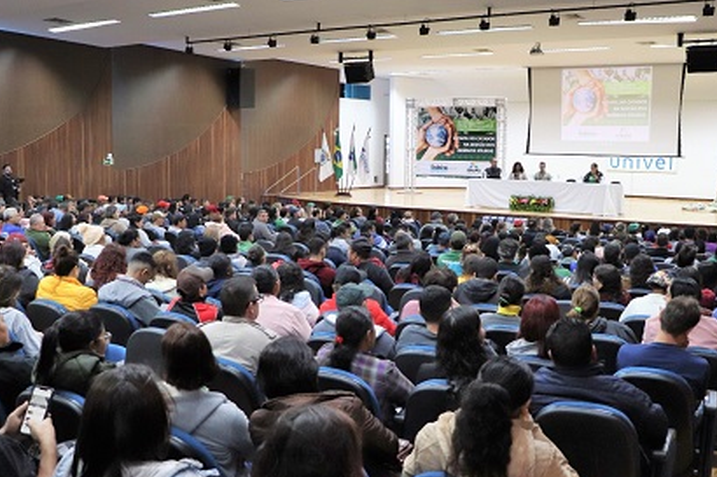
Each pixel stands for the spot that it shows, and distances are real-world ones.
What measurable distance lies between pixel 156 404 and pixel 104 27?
13200 millimetres

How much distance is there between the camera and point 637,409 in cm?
315

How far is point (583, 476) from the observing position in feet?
9.98

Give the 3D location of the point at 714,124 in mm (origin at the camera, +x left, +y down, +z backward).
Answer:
(-9025, -2878, -20671)

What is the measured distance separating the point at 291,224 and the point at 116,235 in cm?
337

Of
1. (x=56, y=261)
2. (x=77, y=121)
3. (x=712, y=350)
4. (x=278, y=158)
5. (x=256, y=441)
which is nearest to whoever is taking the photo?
(x=256, y=441)

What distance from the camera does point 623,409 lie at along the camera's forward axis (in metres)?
3.16

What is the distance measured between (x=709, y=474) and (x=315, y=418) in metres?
3.04

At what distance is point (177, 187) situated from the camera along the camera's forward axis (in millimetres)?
19243

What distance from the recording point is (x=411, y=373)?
3.97 meters

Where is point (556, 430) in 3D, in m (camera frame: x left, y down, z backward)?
(-0.73, 0.71, -2.97)

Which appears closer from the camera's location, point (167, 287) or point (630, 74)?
point (167, 287)

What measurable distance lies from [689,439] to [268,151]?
18.5 m

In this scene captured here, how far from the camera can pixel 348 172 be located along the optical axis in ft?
80.7

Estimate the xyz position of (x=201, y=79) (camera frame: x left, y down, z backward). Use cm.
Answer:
(376, -382, -1958)

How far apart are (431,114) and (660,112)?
318 inches

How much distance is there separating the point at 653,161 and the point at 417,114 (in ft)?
22.9

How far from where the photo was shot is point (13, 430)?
245 centimetres

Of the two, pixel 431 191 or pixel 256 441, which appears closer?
pixel 256 441

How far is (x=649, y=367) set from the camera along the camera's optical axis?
12.7 feet

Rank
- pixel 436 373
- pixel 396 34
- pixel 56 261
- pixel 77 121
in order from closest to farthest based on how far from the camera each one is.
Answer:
pixel 436 373, pixel 56 261, pixel 396 34, pixel 77 121

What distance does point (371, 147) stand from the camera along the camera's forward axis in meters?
25.6
